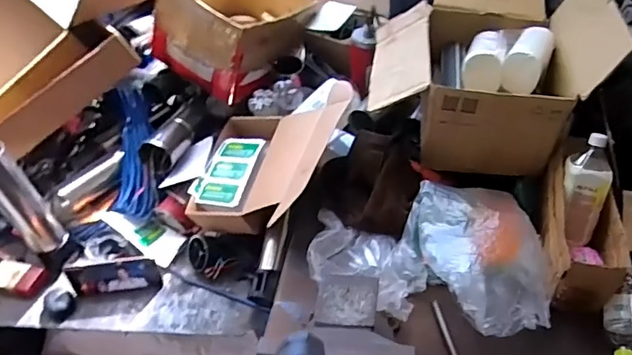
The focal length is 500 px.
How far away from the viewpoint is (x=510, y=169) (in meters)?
0.959

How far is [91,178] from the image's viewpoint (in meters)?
1.211

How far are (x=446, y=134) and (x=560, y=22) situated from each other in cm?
35.9

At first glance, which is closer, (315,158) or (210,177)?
(315,158)

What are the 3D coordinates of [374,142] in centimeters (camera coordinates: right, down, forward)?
(12.0, -6.8, 98.6)

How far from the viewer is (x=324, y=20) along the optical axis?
4.437 feet

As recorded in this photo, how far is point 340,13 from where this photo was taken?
1.375 m

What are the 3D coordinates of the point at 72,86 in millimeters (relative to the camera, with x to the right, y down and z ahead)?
(-479, -180, 1158)

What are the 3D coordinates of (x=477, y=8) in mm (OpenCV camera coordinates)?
(352, -365, 1058)

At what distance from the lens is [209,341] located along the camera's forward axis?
1316 mm

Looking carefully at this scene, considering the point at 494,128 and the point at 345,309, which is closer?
the point at 345,309

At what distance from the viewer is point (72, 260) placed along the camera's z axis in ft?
3.725

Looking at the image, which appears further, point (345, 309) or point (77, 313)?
point (77, 313)

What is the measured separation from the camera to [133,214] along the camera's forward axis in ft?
3.824

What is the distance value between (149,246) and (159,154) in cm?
19.9

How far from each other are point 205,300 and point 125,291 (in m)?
0.165

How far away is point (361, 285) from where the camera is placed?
0.756m

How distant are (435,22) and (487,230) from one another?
50.2 centimetres

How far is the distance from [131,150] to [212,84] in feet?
0.762

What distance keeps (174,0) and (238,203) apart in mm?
467

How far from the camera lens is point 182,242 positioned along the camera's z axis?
3.842 ft

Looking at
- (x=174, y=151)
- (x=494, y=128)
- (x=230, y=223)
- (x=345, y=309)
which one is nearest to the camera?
(x=345, y=309)

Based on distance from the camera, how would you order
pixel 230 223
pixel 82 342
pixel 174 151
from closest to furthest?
pixel 230 223, pixel 174 151, pixel 82 342
